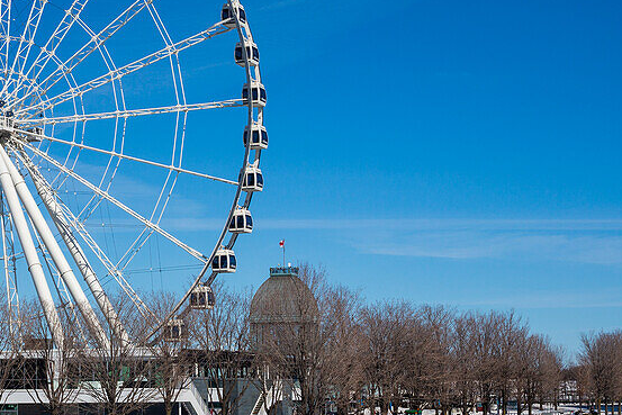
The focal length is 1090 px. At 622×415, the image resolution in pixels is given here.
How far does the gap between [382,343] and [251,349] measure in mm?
8786

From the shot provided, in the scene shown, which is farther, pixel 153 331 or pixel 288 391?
pixel 288 391

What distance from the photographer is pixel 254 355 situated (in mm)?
64558

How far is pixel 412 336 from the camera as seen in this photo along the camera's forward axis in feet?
242

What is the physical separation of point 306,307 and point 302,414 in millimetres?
9057

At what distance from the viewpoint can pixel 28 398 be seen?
2732 inches

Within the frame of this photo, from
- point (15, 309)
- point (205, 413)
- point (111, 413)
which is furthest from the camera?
point (205, 413)

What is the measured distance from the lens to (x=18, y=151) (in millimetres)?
50294

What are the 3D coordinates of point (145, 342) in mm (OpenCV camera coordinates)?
(-8129, 6651, 53098)

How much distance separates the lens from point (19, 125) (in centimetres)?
5015

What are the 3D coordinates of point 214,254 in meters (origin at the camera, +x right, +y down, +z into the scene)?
(-4.48, 2.19, 50.24)

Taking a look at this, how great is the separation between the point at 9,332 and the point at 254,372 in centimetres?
1736

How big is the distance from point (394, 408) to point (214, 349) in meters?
17.3

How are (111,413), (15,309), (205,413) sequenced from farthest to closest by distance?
(205,413)
(15,309)
(111,413)

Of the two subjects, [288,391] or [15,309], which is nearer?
[15,309]

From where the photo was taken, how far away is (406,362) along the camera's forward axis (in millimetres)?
71487

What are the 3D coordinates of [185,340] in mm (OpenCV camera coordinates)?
(-6497, 6857, 55835)

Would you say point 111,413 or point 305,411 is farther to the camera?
point 305,411

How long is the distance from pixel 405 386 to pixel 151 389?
18.7 metres

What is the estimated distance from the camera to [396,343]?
70.9m

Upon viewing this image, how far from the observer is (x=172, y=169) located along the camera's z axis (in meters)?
48.7

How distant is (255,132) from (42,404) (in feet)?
90.5

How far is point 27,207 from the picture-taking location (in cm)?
4971
